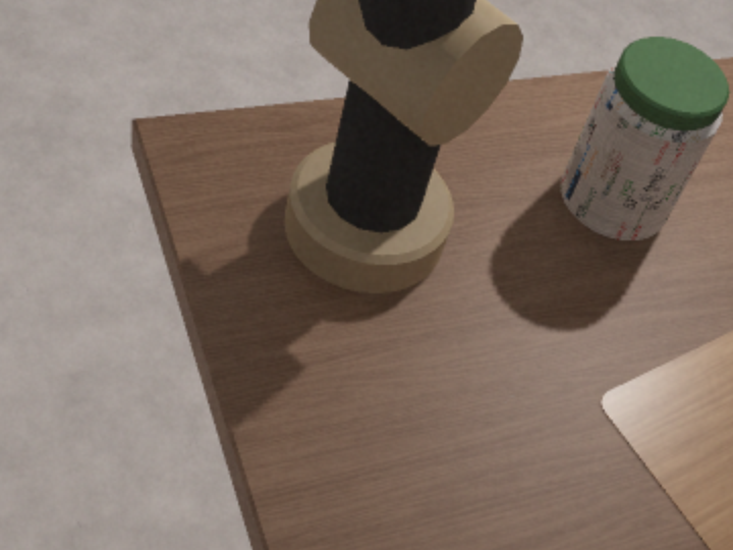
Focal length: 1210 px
Is the surface at (381, 1) or the surface at (605, 483) the nearer one?
(A) the surface at (381, 1)
(B) the surface at (605, 483)
A

Please tell me the depth of the surface at (404, 286) as seen from the camera.
(A) 37.4 cm
(B) 71.4 cm
B

How far is the surface at (603, 115) from me, looking through this camera?
(A) 179.7 cm
(B) 72.0 cm
(C) 113.7 cm
(D) 283.9 cm
B

please estimate depth for the surface at (609, 345)
(A) 72.2 cm
(B) 149.5 cm
A

Camera-to-surface at (387, 257) range?
(A) 69.0 cm
(B) 136.3 cm
(C) 269.2 cm
(D) 531.6 cm
A

